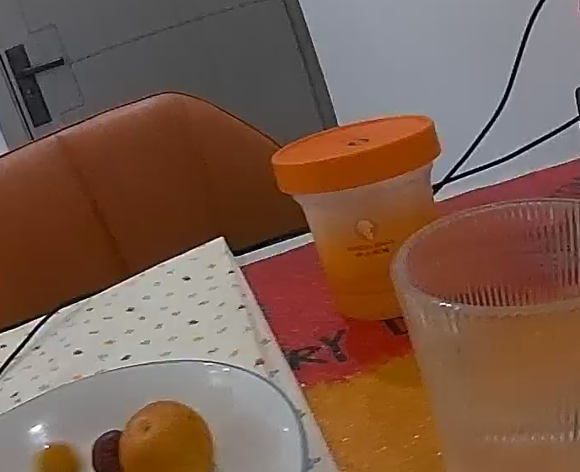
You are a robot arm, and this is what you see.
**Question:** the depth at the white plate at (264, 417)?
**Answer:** 24.9 cm

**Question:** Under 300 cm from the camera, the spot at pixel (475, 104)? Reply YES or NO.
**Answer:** YES

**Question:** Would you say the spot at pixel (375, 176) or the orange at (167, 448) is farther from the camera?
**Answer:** The spot at pixel (375, 176)

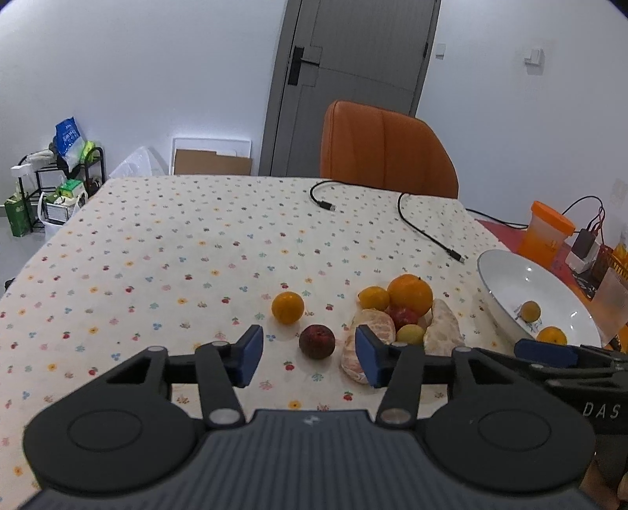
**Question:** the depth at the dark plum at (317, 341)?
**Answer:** 19.9 cm

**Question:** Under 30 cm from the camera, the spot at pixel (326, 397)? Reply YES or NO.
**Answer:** YES

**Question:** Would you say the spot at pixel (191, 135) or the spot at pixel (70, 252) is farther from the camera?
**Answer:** The spot at pixel (191, 135)

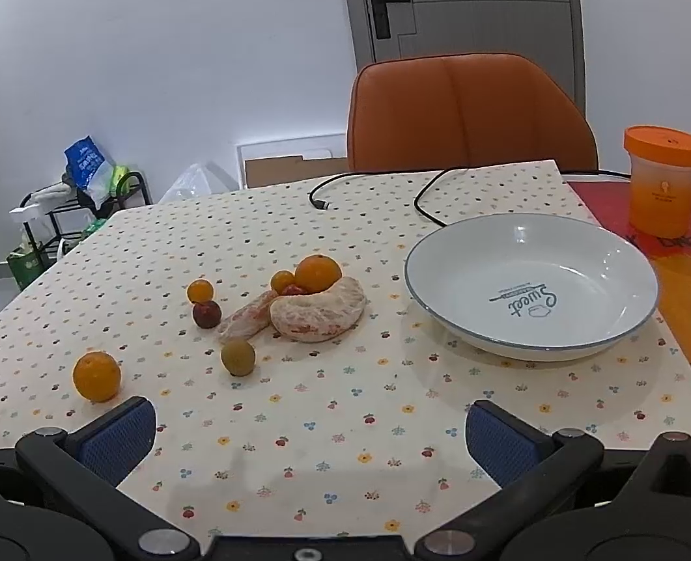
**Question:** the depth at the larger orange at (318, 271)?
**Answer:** 41.8 cm

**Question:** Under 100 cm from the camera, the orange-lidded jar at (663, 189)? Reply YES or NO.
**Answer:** YES

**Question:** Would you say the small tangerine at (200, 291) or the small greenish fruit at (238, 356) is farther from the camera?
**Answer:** The small tangerine

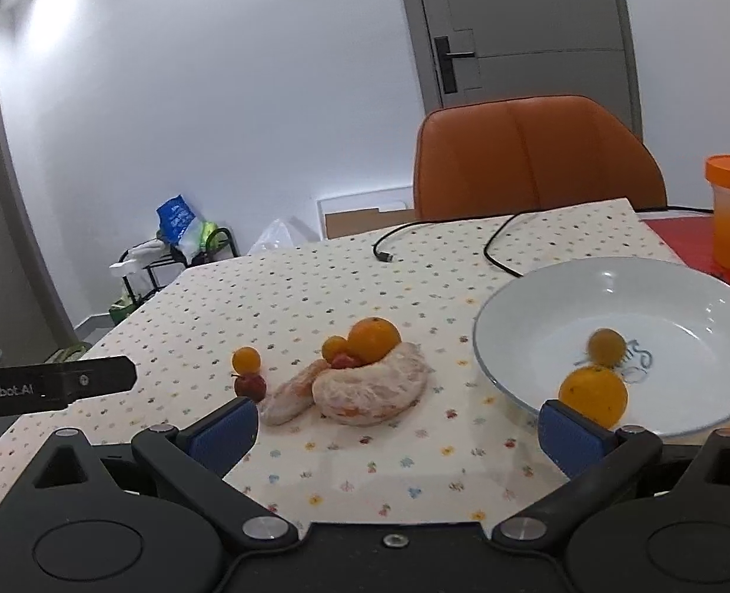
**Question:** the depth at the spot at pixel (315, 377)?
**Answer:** 31.1 cm

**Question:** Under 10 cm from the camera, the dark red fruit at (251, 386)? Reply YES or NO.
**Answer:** NO

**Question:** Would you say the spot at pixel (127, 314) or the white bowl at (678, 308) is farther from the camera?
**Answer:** The spot at pixel (127, 314)

